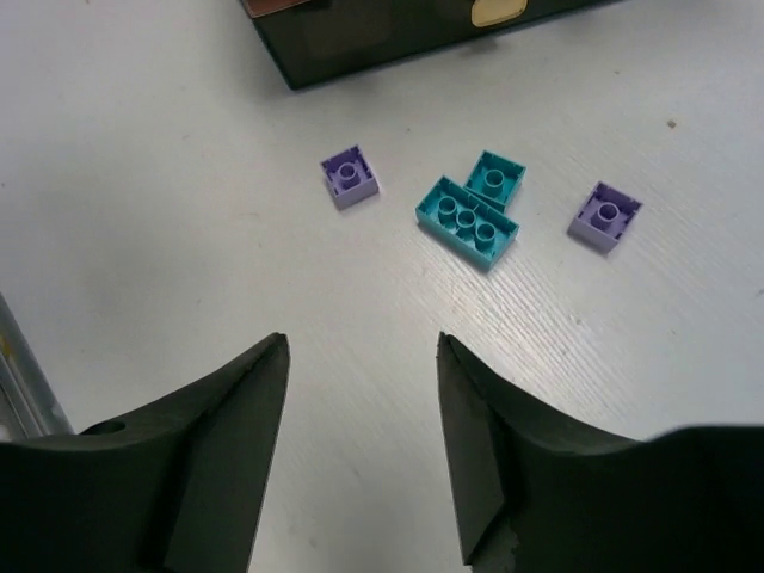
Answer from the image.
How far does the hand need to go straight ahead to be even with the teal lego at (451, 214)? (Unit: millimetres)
The forward distance from the fingertips along the approach axis to the teal lego at (451, 214) is 161 millimetres.
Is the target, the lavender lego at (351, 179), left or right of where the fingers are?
Relative to the end effector, the lavender lego at (351, 179) falls on the left.
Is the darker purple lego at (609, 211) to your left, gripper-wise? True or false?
false
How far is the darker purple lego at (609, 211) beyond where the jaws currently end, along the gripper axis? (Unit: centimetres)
Looking down the gripper's axis, the fingertips are behind the darker purple lego at (609, 211) by 15.3 centimetres.
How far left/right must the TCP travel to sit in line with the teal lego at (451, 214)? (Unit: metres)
The lateral move that lines the hand up with the teal lego at (451, 214) is 0.052 metres right.
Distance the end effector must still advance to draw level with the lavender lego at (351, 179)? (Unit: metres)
The along-axis distance from the fingertips to the lavender lego at (351, 179) works out to 0.192 metres.
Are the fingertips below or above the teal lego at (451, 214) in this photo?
In the photo, the fingertips are below the teal lego at (451, 214).
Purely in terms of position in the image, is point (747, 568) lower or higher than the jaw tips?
Point (747, 568) is lower in the image.
